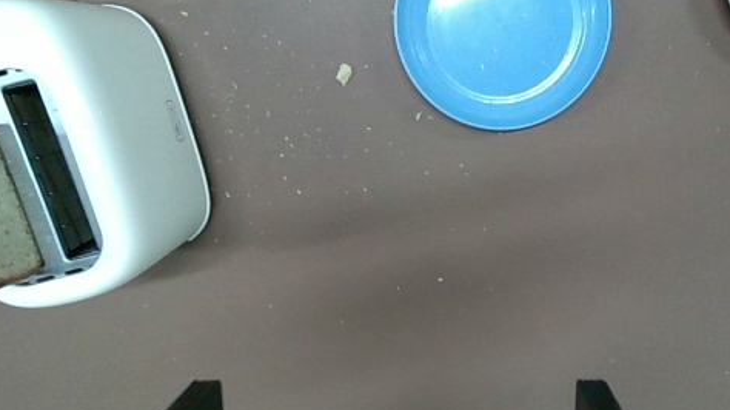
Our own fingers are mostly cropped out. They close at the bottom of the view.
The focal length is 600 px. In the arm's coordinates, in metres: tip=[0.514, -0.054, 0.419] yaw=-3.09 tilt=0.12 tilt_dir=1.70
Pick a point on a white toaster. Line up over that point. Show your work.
White toaster: at (70, 79)
Spot straight below the gripper: (423, 140)
Offset right in the picture ≈ -0.239 m
Offset up in the picture ≈ 0.074 m
Picture right, in the arm's axes = (cos(yaw), sin(yaw)) = (cos(-3.09), sin(-3.09)) = (-0.999, -0.052)
Picture up, in the arm's axes = (-sin(yaw), cos(yaw)) = (0.052, -0.999)
Move = offset right × picture right + offset up × picture up = -0.239 × (-0.999, -0.052) + 0.074 × (0.052, -0.999) = (0.243, -0.061) m
Target = tip + move = (0.514, -0.054) + (0.243, -0.061) = (0.757, -0.115) m
Distance to move = √(0.243² + (-0.061)²) = 0.251 m
Lined up before moving (within 0.02 m)? 0.251 ≥ 0.02, so no
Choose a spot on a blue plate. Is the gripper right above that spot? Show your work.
Blue plate: at (504, 5)
Spot straight below the gripper: (423, 140)
Offset right in the picture ≈ 0.078 m
Offset up in the picture ≈ 0.125 m
Picture right, in the arm's axes = (cos(yaw), sin(yaw)) = (cos(-3.09), sin(-3.09)) = (-0.999, -0.052)
Picture up, in the arm's axes = (-sin(yaw), cos(yaw)) = (0.052, -0.999)
Move = offset right × picture right + offset up × picture up = 0.078 × (-0.999, -0.052) + 0.125 × (0.052, -0.999) = (-0.071, -0.129) m
Target = tip + move = (0.514, -0.054) + (-0.071, -0.129) = (0.443, -0.183) m
Distance to move = √((-0.071)² + (-0.129)²) = 0.147 m
Lined up (within 0.02 m)? 0.147 ≥ 0.02, so no
